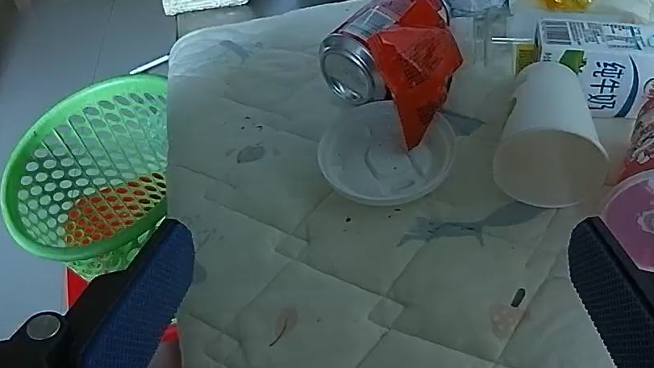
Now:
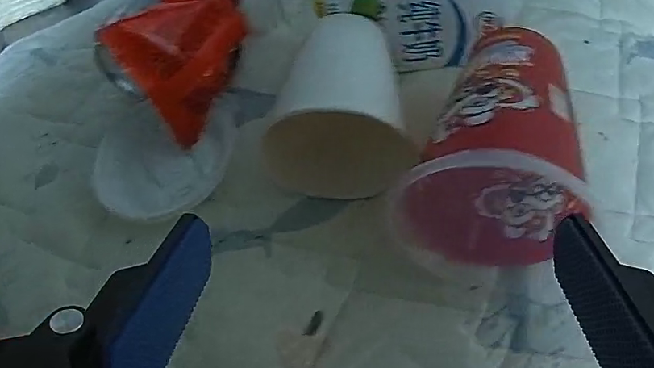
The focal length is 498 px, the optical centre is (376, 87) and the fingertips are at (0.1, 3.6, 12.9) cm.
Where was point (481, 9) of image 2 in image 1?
[652, 75]
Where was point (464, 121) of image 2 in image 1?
out of view
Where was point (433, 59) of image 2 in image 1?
[608, 109]
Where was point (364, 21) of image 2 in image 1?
[569, 71]
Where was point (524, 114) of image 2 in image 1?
out of view
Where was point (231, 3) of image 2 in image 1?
[451, 37]
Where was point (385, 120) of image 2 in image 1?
[599, 147]
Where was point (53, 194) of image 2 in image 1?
[261, 171]
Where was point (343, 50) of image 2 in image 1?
[562, 90]
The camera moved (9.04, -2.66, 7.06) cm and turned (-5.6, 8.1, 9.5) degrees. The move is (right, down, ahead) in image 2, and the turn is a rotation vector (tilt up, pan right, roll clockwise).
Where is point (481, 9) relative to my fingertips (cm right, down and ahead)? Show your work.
Same point in image 1: (652, 75)
Lens distortion: too large to triangulate
Depth by eye ≈ 28.3 cm
Right of the camera ≈ 6.1 cm
Down from the camera ≈ -4.6 cm
Offset = (right, down, depth) − fingertips = (6.1, -4.6, 28.3) − (0.1, 3.6, 12.9) = (6.0, -8.2, 15.4) cm
Would closing now pinch that exact spot? no
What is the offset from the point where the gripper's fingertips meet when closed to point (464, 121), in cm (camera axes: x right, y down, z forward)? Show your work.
Same point in image 1: out of view, so can't triangulate
Depth by eye ≈ 19.5 cm
Right of the camera = (x − centre x) × depth / focal length = (464 − 376) × 19.5 / 498 = 3.4 cm
Down from the camera = (y − centre y) × depth / focal length = (121 − 87) × 19.5 / 498 = 1.3 cm
Offset = (right, down, depth) − fingertips = (3.4, 1.3, 19.5) − (0.1, 3.6, 12.9) = (3.3, -2.3, 6.6) cm
Would closing now pinch that exact spot? no
